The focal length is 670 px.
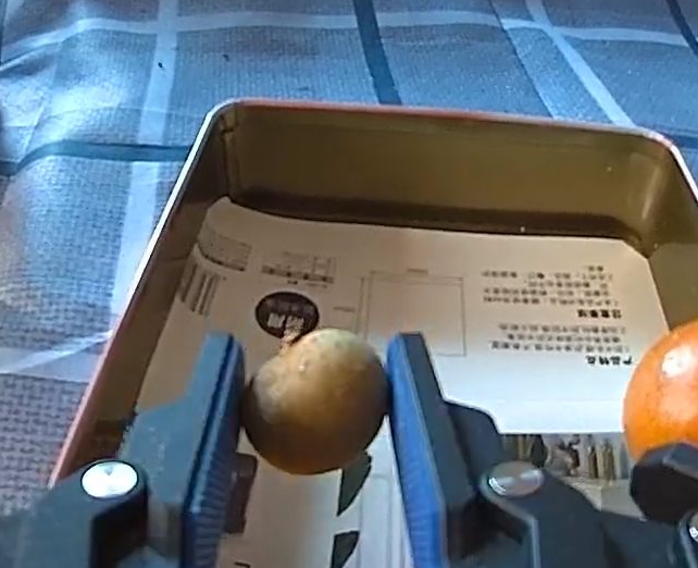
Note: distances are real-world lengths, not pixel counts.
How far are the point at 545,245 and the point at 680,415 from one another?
0.13m

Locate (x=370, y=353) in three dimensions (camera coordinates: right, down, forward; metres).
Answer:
(0.004, 0.012, 0.118)

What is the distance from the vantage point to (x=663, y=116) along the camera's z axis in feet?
0.95

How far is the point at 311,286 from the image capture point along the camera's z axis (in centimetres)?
20.9

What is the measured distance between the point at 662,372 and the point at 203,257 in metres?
0.14

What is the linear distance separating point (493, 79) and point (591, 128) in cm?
12.4

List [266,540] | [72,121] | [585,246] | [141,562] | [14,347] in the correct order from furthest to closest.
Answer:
[72,121] → [585,246] → [14,347] → [266,540] → [141,562]

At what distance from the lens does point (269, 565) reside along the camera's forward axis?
14.4cm

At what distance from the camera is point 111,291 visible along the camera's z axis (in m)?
0.20

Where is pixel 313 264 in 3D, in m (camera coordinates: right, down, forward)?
(-0.011, -0.006, 0.215)

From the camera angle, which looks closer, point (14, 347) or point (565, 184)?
point (14, 347)

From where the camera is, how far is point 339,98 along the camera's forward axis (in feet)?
0.97

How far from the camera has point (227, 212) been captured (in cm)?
22.2

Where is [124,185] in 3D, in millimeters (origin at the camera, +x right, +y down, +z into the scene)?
(-85, -36, 239)

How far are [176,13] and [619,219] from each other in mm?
241

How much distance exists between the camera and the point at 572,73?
309 millimetres

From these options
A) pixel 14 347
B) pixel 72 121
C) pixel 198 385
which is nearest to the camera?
pixel 198 385

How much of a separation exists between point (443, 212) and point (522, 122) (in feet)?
0.15

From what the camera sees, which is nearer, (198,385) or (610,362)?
(198,385)

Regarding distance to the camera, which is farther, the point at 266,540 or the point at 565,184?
the point at 565,184

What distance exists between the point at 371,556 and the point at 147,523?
0.271ft

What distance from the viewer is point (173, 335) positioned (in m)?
0.18

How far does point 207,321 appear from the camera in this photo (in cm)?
19.1
